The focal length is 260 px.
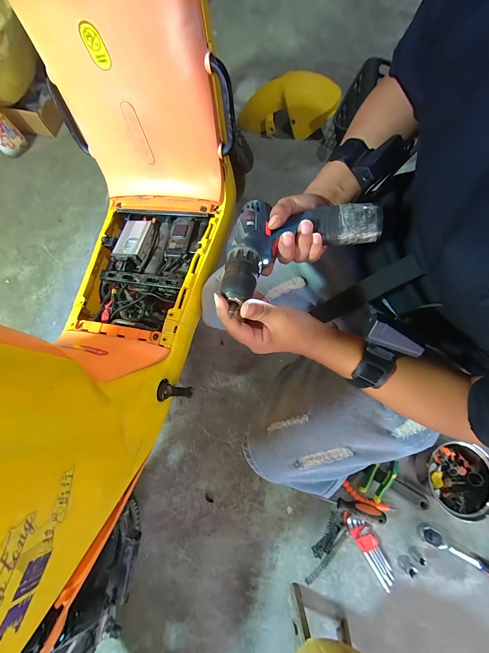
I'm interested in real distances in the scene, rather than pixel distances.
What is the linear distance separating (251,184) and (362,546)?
1045 mm

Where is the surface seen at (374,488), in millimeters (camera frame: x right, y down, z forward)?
(328, 408, 654)

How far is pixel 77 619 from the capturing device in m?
0.358

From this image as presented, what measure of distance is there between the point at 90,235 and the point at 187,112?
0.588m

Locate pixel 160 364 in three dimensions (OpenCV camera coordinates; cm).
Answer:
(-15.1, 6.8, 46.2)

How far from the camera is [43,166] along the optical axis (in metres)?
0.969

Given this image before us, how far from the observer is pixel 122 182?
0.586 m

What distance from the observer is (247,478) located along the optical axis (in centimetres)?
68.1

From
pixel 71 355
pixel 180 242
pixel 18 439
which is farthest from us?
pixel 180 242

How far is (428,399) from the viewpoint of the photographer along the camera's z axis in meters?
0.316

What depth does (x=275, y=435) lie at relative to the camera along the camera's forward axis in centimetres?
41.6

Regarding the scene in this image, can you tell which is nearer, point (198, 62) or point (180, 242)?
point (198, 62)

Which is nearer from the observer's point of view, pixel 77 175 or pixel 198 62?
pixel 198 62

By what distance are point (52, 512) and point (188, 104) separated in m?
0.625

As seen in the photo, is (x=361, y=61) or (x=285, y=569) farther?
(x=361, y=61)

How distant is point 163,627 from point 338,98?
61.47 inches

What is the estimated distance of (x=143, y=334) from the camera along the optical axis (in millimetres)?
495

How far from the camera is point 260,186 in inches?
32.60

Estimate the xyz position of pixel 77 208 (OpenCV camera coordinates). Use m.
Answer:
(-0.588, -0.413, 0.909)

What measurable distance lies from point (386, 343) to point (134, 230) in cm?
57.5

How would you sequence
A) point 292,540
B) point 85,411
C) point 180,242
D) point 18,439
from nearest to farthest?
1. point 18,439
2. point 85,411
3. point 180,242
4. point 292,540

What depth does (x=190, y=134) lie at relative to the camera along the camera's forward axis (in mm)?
514

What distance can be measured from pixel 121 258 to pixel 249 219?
0.368m
